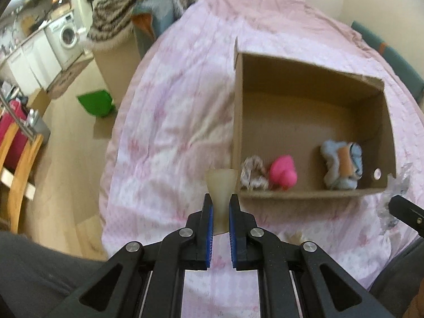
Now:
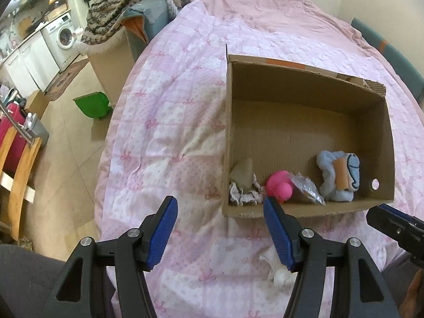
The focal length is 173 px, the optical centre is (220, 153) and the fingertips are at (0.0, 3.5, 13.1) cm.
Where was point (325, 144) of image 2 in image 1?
[329, 134]
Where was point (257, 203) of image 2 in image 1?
[265, 189]
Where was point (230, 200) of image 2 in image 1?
[241, 186]
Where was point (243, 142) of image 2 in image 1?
[252, 131]
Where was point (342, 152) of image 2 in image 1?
[344, 142]
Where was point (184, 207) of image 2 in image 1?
[193, 193]
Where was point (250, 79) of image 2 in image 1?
[258, 73]
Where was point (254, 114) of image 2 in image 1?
[261, 105]
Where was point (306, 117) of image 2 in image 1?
[310, 109]
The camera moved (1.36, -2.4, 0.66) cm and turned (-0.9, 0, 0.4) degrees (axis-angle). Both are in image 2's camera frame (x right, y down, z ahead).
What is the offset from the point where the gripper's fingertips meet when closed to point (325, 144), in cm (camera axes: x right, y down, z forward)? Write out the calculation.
Same point in image 1: (329, 134)
Lens distortion: too large to triangulate
Depth ≈ 27.9 cm
Right of the camera ≈ 19.5 cm
Down from the camera ≈ -1.7 cm
From the fingertips = (right, down, depth) - fingertips = (19.5, -1.7, 27.9) - (0.0, 3.5, 13.1) = (19.5, -5.2, 14.8) cm
Would the fingertips close on that exact spot? no
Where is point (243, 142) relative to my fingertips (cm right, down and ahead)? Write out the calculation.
Same point in image 1: (252, 131)
Lens distortion: small
Without the rotation = (252, 131) rotated by (0.9, 0, -0.4) degrees = (252, 128)
Disparity in y = 128 - 142 = -14 px
Pixels from centre = 128 - 153 = -25 px
Depth = (focal length × move down - pixels from centre × move ahead) / disparity = (173 × (-2.4) - (-25) × 0.66) / (-14) = (-415.2 - (-16.5)) / (-14) = -398.7 / (-14) = 28.5 cm
Right of the camera = (x - centre x) × depth / focal length = (243 - 220) × 28.5 / 173 = 3.8 cm
Down from the camera = (y - centre y) × depth / focal length = (142 - 153) × 28.5 / 173 = -1.8 cm
From the fingertips = (right, down, depth) - fingertips = (3.8, -1.8, 28.5) - (0.0, 3.5, 13.1) = (3.8, -5.3, 15.4) cm
Would the fingertips close on that exact spot? no
